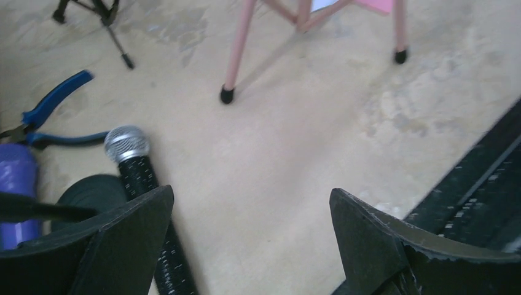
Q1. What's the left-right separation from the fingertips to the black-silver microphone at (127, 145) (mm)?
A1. Close to 156 mm left.

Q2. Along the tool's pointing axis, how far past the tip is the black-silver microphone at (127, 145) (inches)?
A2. Around 5.2 in forward.

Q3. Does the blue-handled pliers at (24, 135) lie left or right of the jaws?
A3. It's left for the blue-handled pliers at (24, 135).

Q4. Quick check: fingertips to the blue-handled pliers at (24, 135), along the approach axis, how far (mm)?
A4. The blue-handled pliers at (24, 135): 168 mm.

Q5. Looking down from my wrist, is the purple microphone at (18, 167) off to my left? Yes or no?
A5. Yes.

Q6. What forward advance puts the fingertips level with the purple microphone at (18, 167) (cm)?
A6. 11.5 cm along the approach axis.

